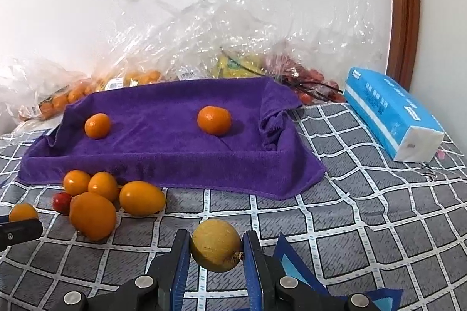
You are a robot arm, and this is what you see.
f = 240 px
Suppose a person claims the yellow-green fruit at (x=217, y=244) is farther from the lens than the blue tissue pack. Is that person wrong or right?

wrong

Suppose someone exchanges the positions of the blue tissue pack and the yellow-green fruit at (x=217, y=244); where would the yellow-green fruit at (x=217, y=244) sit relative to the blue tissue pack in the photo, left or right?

right

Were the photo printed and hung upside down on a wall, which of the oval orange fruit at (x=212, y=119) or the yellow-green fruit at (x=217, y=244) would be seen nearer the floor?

the oval orange fruit

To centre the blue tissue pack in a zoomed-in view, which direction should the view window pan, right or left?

right

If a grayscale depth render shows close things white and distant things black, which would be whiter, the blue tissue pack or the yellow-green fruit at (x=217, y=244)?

the yellow-green fruit

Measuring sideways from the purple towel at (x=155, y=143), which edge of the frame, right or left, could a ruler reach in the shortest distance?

left

